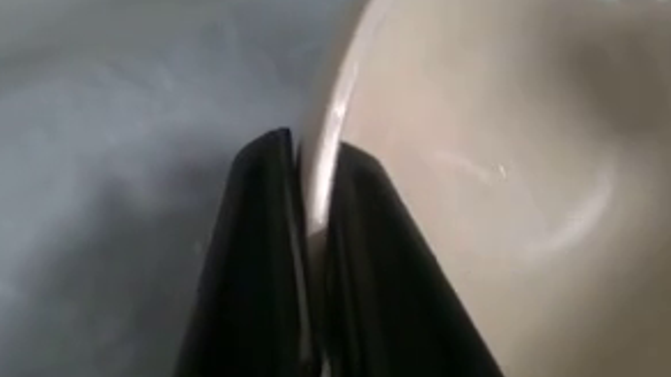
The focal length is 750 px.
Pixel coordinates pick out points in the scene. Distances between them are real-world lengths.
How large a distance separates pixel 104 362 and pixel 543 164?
539mm

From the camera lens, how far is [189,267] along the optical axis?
64.8 centimetres

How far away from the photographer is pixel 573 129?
0.180 meters

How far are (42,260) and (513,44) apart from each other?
0.541 m

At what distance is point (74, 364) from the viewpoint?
0.624 meters

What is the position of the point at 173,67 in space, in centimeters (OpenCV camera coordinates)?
(-14.1, -10.4, 63.7)

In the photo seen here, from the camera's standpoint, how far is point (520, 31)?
0.166 m

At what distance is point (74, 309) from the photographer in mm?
623

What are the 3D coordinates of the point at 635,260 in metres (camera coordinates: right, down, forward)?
(0.070, 0.017, 0.186)

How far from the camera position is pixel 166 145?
0.638 m

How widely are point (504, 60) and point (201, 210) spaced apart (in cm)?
50.9

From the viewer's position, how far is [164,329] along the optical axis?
0.645 metres

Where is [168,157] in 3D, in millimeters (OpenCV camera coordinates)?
(-145, -27, 639)

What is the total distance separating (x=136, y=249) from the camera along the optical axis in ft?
2.084

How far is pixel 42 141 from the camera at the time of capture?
2.005 feet

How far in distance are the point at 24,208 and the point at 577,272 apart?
0.533m

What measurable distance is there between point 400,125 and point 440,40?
0.019 meters
